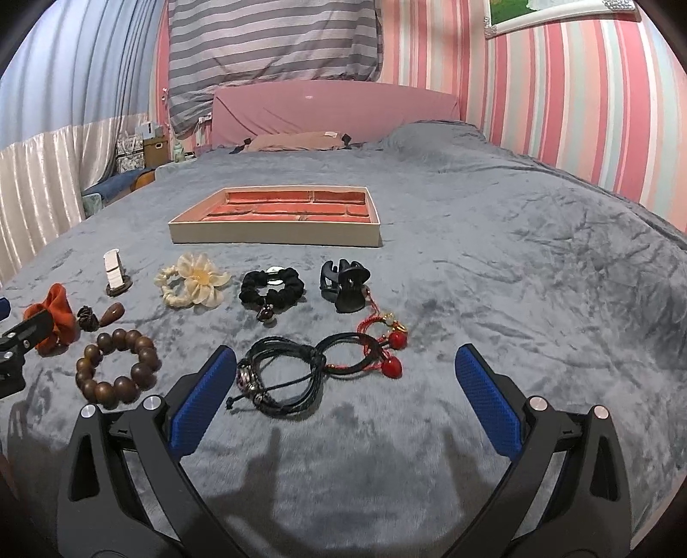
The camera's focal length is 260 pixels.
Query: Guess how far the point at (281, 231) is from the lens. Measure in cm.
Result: 36.0 cm
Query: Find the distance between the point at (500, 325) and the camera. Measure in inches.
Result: 9.5 in
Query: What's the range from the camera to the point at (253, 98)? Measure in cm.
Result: 165.4 cm
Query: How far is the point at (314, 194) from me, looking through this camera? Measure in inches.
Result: 22.3 in
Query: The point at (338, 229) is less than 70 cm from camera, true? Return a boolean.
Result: true
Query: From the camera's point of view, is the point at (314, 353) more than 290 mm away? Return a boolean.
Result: false
